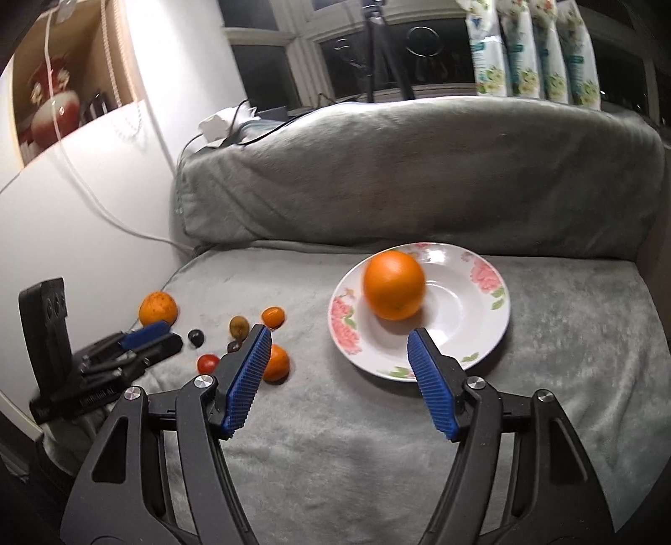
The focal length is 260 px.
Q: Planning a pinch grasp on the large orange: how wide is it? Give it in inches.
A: Roughly 2 inches.
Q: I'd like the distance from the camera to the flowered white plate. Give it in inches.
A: It's 8 inches away.
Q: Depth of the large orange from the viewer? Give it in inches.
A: The depth is 9 inches.
